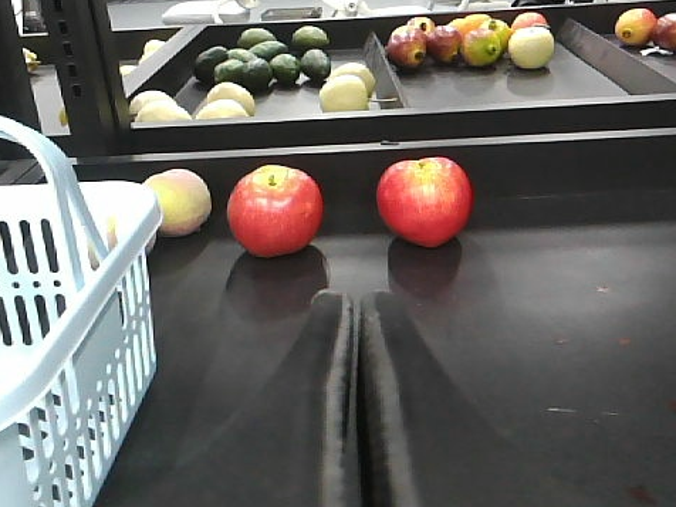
Q: To pick up the apple at pixel (x=274, y=210), how wide is it across? No need to be exact.
A: 10 centimeters
Q: What's the z-distance of the apple at pixel (x=274, y=210) from the camera? No need to be exact.
A: 69 centimeters
